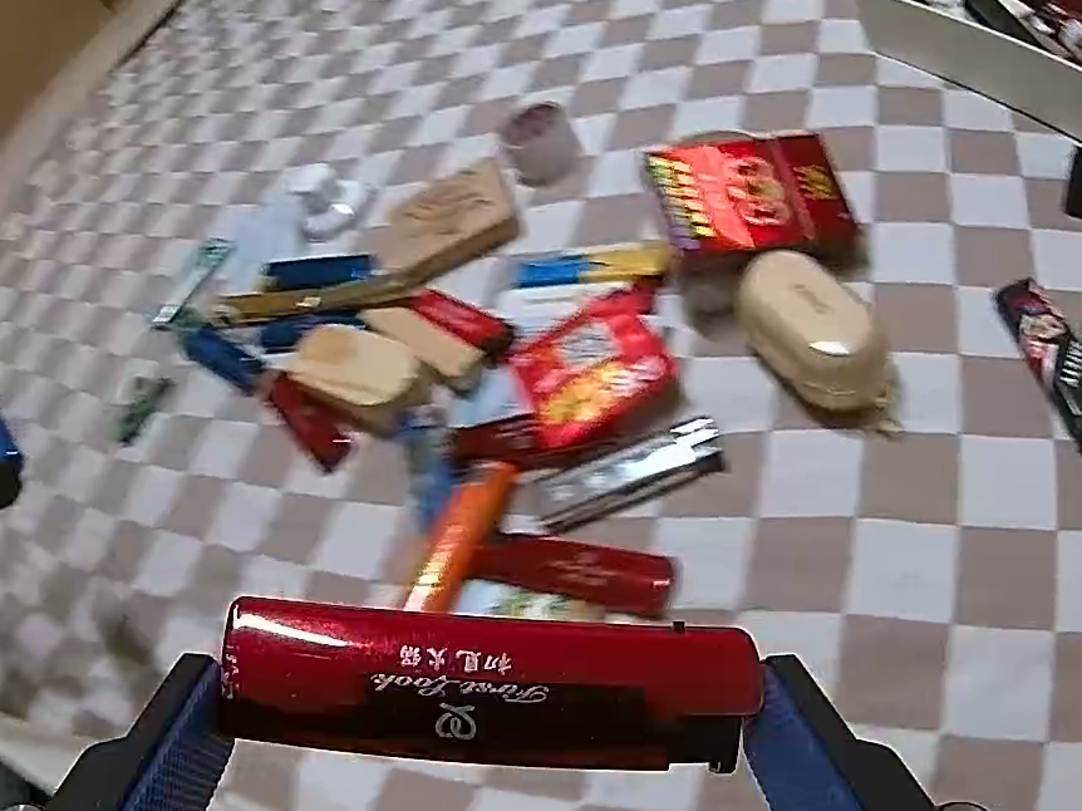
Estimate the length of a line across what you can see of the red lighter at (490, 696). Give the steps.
True span ≈ 2.2 cm
Opposite edges: (486, 764), (495, 616)
Apparent span = √((495 - 486)² + (764 - 616)²) = 148 px
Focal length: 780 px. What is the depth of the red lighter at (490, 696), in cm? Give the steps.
Depth = focal length × true span / apparent span = 780 × 2.2 / 148 = 11.6 cm
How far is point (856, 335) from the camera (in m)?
0.263
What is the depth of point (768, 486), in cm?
28.8
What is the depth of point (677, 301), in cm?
34.9
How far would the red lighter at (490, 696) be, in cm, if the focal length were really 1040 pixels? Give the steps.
Depth = focal length × true span / apparent span = 1040 × 2.2 / 148 = 15.5 cm
